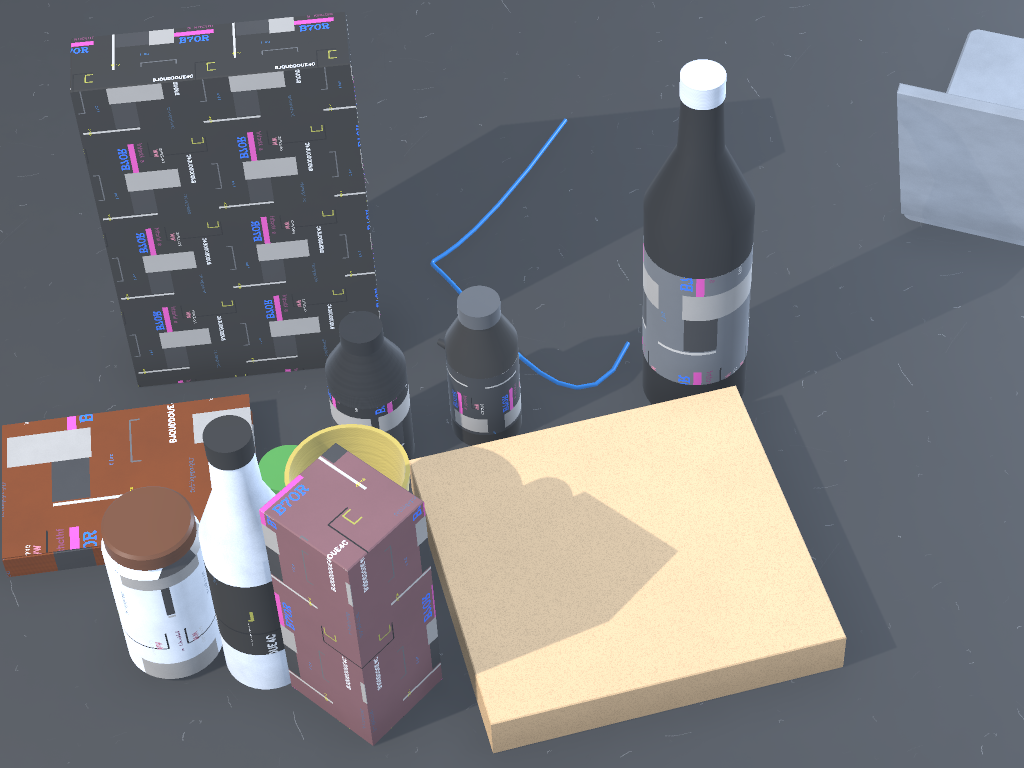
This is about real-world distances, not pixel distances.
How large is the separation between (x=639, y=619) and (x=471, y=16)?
67.0 cm

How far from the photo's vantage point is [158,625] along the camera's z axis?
158.0 centimetres

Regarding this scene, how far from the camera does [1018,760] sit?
5.145ft

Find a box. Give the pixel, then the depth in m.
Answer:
[228,192], 1.668 m

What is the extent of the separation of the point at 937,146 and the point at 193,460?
0.582 meters

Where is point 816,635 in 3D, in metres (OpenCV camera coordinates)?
(0.200, 0.165, 1.596)

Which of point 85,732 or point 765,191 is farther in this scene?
point 765,191

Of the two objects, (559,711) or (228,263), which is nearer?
(559,711)

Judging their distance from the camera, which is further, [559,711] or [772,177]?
[772,177]

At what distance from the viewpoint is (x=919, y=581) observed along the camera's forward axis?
1665 mm

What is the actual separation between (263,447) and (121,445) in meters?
0.102

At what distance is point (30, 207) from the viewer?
1938 mm

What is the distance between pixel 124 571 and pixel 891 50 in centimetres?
83.9

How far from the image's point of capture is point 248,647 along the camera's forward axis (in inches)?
62.60

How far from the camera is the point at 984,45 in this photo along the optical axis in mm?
2005

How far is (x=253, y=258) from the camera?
5.637 feet

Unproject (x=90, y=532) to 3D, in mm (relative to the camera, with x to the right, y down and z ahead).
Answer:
(-294, 104, 1693)

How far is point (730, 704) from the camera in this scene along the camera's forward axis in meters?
1.604
